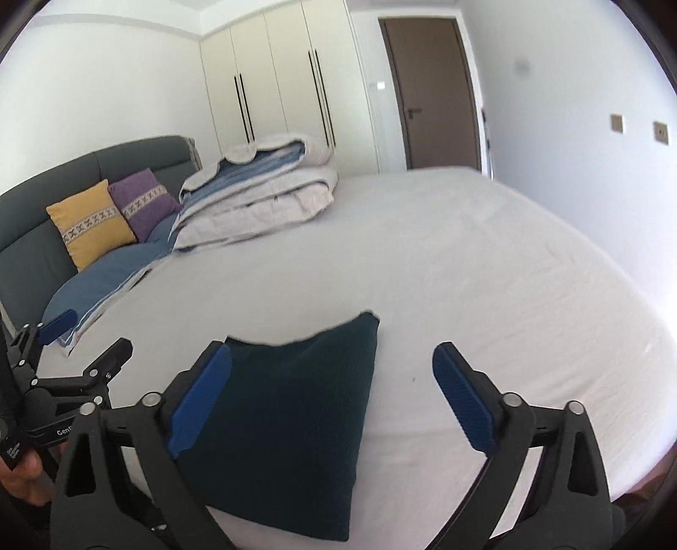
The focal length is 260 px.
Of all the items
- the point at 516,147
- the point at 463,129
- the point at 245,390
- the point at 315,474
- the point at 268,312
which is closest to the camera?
the point at 315,474

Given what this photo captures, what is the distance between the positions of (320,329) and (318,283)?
14.9cm

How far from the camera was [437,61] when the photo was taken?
79.04 inches

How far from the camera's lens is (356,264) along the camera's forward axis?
0.59m

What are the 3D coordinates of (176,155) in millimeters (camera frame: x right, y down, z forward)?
(-1167, -882, 1588)

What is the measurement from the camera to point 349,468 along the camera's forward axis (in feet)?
0.62

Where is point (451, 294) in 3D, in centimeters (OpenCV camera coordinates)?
(21.1, 3.8, 42.3)

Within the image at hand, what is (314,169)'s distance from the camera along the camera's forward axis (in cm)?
94.4

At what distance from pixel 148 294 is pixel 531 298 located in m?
0.98

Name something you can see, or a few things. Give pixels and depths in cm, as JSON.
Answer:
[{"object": "pale grey bedsheet", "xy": [487, 271], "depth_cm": 45.3}, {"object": "dark teal knitted garment", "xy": [288, 423], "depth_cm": 22.3}]

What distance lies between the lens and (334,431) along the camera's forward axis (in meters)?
0.21

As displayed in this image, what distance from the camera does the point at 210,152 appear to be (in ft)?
7.33

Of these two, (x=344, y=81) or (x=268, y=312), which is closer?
(x=268, y=312)

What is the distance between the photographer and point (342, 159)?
2370 millimetres

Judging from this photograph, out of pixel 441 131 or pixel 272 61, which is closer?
pixel 272 61

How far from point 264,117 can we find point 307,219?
1.99 m

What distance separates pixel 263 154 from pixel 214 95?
2089mm

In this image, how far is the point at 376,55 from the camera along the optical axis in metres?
2.02
